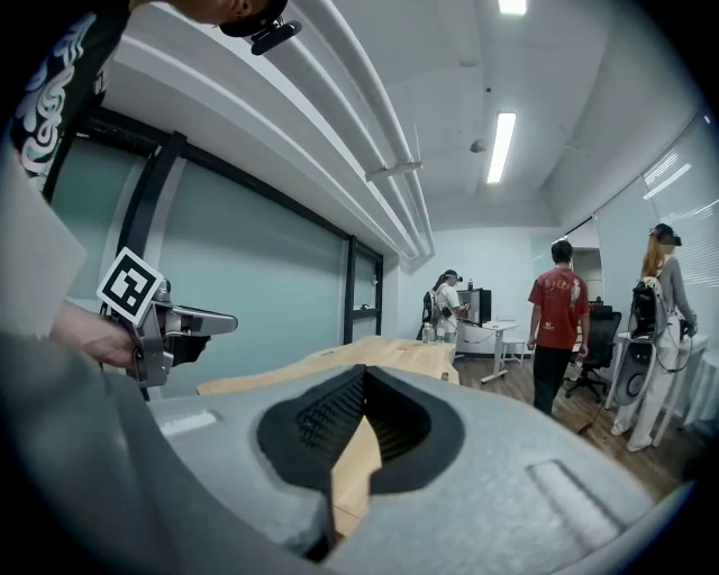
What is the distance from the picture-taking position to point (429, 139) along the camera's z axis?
1890 millimetres

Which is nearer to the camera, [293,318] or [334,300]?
[293,318]

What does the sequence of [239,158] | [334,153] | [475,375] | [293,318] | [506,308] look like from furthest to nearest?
1. [506,308]
2. [475,375]
3. [293,318]
4. [334,153]
5. [239,158]

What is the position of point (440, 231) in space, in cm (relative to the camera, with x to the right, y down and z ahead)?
(156.2, -106.4, 322.5)

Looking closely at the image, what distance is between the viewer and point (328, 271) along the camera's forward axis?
1.619 metres

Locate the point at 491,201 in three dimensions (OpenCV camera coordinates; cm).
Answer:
(261.1, -169.6, 281.3)

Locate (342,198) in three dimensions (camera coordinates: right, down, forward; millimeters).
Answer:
(-171, -651, 1202)

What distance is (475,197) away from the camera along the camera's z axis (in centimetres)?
296.8

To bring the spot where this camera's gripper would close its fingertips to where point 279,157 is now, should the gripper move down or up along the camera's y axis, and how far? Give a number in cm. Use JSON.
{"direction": "up", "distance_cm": 71.0}

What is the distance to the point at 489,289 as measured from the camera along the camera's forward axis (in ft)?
8.969

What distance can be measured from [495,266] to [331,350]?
3.238 meters

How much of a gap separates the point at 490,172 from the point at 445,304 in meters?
1.984

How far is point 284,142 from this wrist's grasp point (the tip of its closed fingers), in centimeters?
109.6

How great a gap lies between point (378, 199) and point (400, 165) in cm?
53.7

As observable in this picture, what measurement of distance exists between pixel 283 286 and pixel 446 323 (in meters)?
1.975

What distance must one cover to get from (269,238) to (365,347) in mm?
1015

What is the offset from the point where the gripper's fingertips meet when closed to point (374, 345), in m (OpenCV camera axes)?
(0.083, 0.411, 1.126)

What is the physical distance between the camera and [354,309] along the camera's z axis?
205.7 cm

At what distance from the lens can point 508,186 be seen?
8.546 ft

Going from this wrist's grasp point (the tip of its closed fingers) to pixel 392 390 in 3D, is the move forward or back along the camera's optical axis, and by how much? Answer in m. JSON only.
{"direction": "back", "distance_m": 0.028}

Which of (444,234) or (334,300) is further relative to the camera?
(444,234)

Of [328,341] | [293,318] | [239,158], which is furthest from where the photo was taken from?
[328,341]

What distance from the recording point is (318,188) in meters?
0.999

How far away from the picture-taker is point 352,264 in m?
1.797

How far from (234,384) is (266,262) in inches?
30.34

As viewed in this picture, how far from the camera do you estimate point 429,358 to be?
934 millimetres

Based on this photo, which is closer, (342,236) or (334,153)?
(334,153)
